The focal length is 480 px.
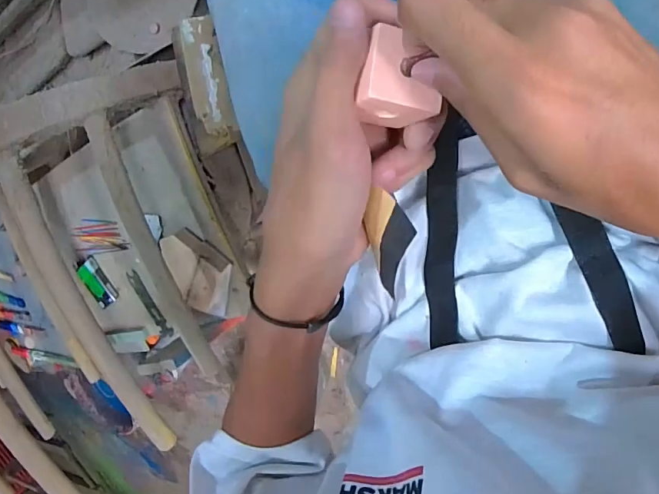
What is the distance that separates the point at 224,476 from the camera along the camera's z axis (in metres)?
0.311

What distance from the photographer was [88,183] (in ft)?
2.465

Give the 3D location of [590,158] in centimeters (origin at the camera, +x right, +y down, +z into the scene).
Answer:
(7.0, -2.5, 11.4)

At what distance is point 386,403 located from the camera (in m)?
0.264

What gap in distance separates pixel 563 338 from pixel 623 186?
165mm

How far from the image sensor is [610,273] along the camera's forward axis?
241 mm

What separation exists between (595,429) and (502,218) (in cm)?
13.1

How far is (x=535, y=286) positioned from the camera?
24.9 centimetres

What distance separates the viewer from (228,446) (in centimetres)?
30.4

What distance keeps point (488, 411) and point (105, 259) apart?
742 millimetres

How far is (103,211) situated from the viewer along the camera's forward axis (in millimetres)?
754

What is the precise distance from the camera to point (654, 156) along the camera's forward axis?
108 millimetres

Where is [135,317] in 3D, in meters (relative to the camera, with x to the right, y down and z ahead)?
(-0.364, 0.120, 0.815)

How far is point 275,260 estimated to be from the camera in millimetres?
203

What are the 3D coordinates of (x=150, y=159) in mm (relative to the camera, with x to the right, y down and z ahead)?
(-283, -131, 687)
